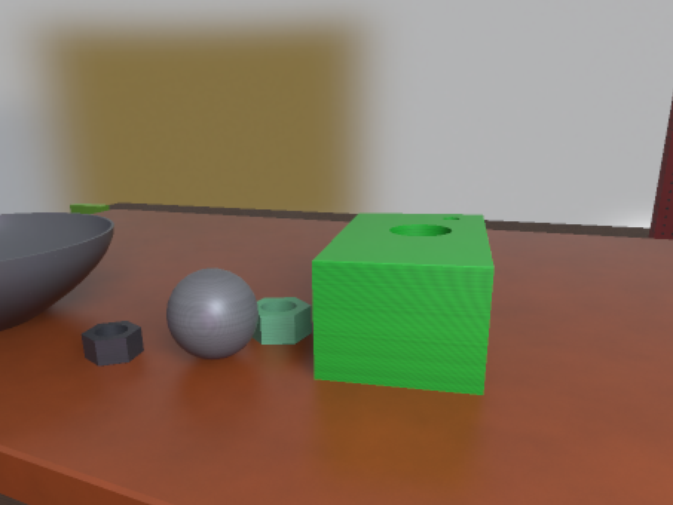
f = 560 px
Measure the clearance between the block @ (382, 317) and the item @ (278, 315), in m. about 0.019 meters
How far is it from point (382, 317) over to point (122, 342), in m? about 0.162 meters
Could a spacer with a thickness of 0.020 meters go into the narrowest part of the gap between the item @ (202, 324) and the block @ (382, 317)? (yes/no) yes
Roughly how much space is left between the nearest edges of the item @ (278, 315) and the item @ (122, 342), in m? about 0.071 meters
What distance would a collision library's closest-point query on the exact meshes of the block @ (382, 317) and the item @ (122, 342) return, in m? about 0.119 meters
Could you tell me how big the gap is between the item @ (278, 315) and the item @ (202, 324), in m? about 0.005 meters
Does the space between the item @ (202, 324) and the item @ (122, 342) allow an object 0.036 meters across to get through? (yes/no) no
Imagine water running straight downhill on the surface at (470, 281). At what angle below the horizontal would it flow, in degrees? about 90 deg
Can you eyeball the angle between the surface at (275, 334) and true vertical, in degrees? about 0 deg
